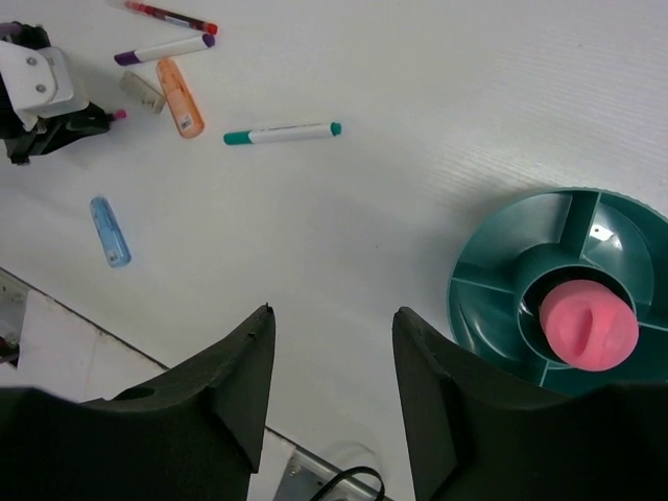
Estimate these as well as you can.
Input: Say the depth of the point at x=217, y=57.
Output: 16.2 in.
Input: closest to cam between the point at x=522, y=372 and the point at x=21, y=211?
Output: The point at x=522, y=372.
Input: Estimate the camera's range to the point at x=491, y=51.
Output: 13.1 in.
